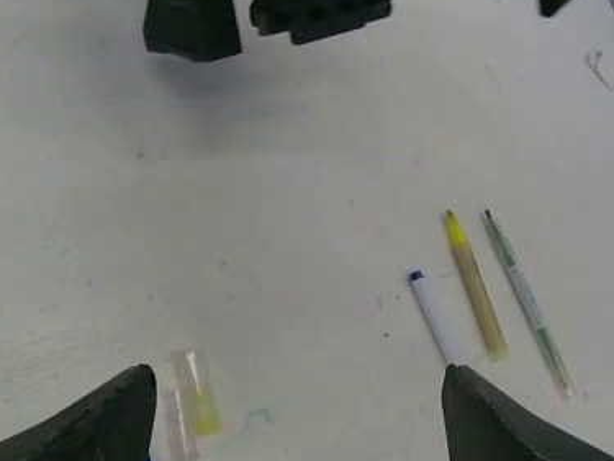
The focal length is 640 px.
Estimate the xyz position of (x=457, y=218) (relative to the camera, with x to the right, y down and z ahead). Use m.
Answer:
(0.105, -0.008, 0.442)

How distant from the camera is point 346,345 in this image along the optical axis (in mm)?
358

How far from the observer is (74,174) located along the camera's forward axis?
317mm

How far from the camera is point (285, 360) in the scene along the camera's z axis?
335 mm

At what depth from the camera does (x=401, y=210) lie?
0.42 meters

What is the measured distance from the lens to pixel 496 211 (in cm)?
47.0

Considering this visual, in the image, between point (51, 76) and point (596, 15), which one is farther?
point (596, 15)

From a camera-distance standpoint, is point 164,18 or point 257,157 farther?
point 257,157

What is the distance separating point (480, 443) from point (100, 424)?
0.224ft

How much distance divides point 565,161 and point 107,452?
510 millimetres

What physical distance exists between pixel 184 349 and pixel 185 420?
35mm

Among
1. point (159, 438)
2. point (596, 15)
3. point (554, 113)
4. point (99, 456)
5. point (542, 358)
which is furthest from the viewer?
point (596, 15)

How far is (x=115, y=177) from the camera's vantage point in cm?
32.7

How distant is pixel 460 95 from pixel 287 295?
0.24 metres

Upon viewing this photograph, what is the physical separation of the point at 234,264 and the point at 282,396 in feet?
0.24

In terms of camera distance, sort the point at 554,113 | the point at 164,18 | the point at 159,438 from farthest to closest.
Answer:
the point at 554,113 → the point at 164,18 → the point at 159,438

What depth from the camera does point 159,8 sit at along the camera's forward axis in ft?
1.02

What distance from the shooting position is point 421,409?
36.7 cm

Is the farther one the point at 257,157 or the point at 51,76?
the point at 257,157

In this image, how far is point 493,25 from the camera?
0.56m

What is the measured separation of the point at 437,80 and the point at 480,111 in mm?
44

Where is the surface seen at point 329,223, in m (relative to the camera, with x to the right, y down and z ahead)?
(0.014, -0.004, 0.385)

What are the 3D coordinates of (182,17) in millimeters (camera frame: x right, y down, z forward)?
(-55, -95, 292)
